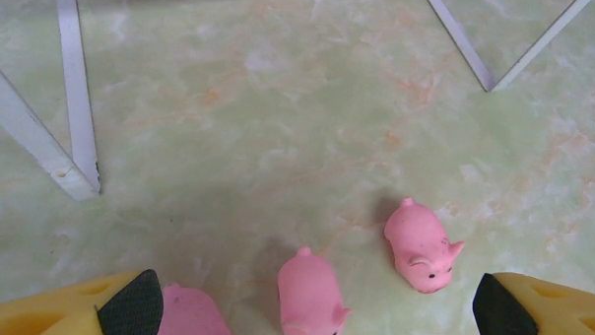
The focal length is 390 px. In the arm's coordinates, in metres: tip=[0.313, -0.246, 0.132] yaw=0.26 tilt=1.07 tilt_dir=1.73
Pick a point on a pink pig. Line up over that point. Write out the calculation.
Pink pig: at (313, 313)
Where the gripper would land: (280, 318)
Offset right in the image: about 0.015 m
Offset up in the image: about 0.001 m
Image right, in the arm's axes = (cos(yaw), sin(yaw)) = (cos(0.26), sin(0.26)) = (0.966, 0.257)
Image up, in the arm's axes = (-sin(yaw), cos(yaw)) = (-0.257, 0.966)
Move = offset right * image right + offset up * image up = 0.015 * (0.966, 0.257) + 0.001 * (-0.257, 0.966) = (0.014, 0.005) m
Target = tip + move = (0.313, -0.246) + (0.014, 0.005) = (0.327, -0.241) m
Distance to move = sqrt(0.014^2 + 0.005^2) = 0.015 m
Lined up before the move (within 0.02 m)? 0.015 < 0.02, so yes
